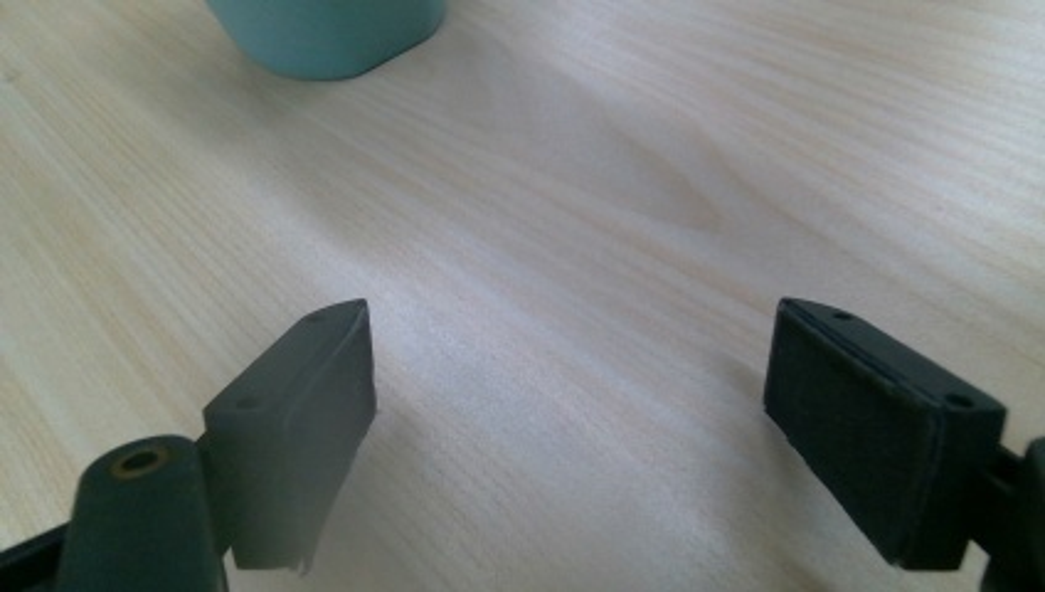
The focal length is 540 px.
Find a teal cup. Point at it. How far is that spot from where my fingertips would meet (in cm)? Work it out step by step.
Where the fingertips would meet: at (563, 336), depth ≈ 11.2 cm
Teal cup: at (316, 40), depth ≈ 15.0 cm
Ahead = object depth - fingertip depth = 15.0 - 11.2 = 3.8 cm
Right of the fingertips ≈ -6.6 cm
Down from the fingertips ≈ -8.1 cm
Total distance = √(ahead² + right² + down²) = √(3.8² + (-6.6)² + (-8.1)²) = 11.1 cm
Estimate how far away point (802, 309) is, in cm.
8.5
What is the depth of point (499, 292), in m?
0.12
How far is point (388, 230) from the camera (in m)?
0.14
